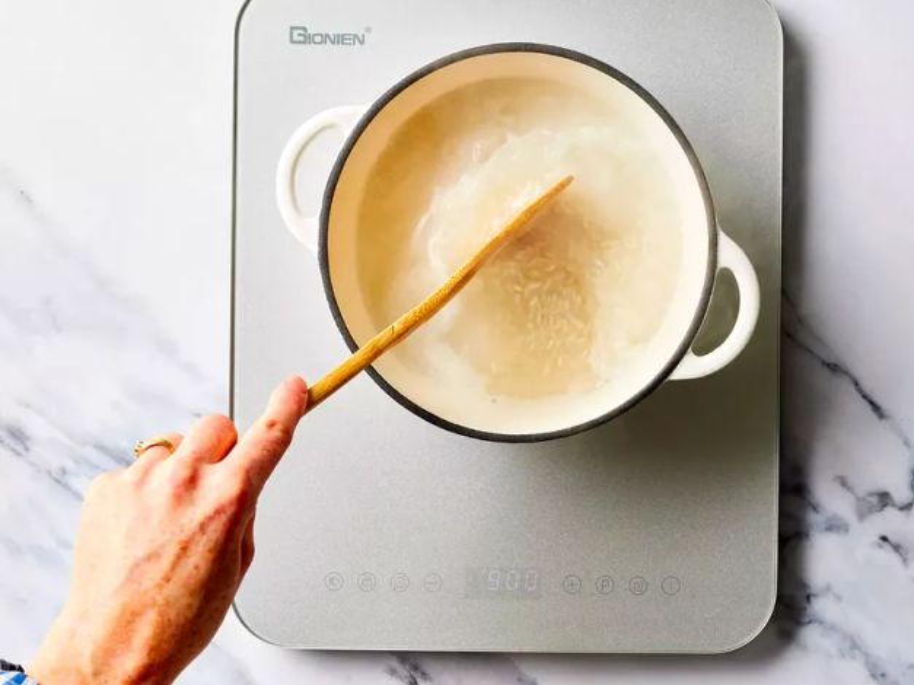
how far away is the pot handle at (741, 322) from the silver cooktop surface at (470, 500)
=> 183 mm
narrower than 90 mm, the dark pot rim at (433, 69)?
=> No
Estimate the distance between the camera and the silver cooktop surface at (470, 500).
=> 919 mm
